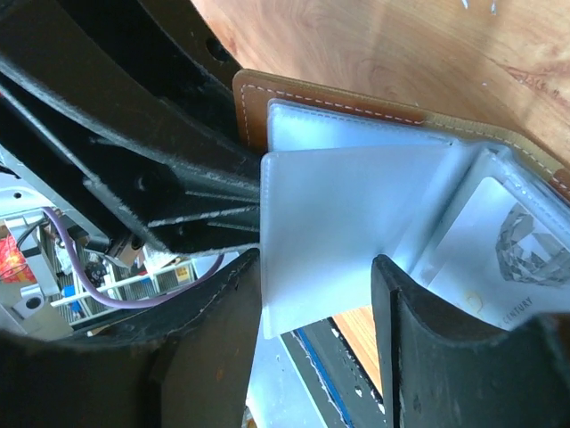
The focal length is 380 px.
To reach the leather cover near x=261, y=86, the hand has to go left.
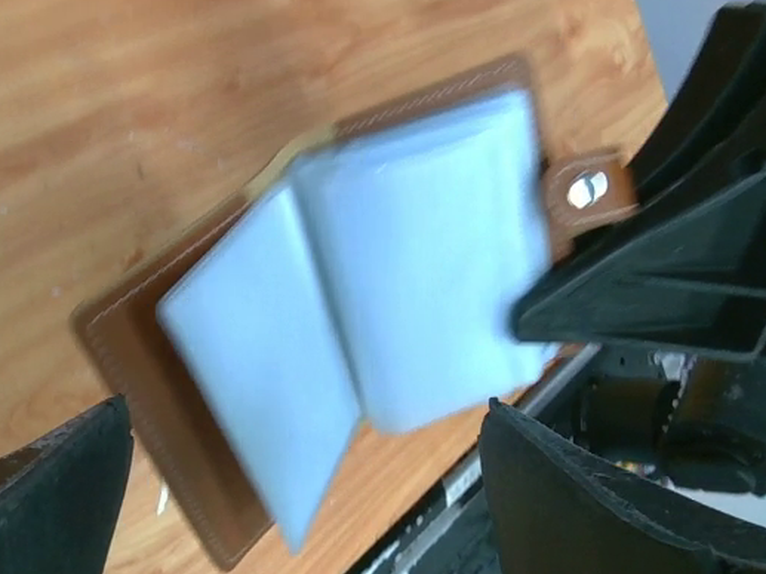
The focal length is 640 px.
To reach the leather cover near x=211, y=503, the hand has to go left.
